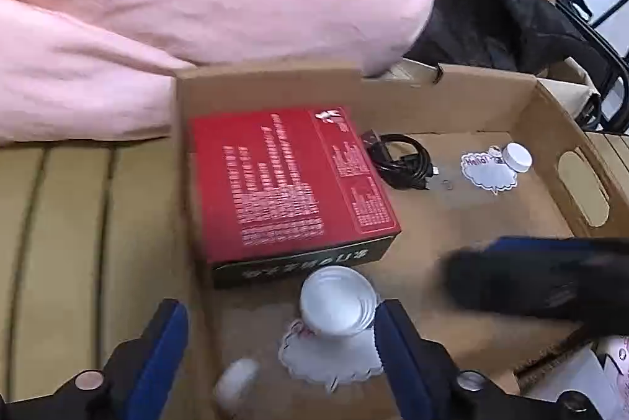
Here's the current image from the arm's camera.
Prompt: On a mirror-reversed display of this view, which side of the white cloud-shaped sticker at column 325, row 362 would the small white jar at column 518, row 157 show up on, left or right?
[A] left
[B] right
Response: A

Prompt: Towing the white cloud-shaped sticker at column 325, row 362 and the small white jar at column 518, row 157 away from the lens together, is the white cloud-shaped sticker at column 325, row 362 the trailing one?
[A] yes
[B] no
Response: A

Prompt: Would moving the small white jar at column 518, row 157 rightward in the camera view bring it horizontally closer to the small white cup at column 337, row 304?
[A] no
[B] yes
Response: A

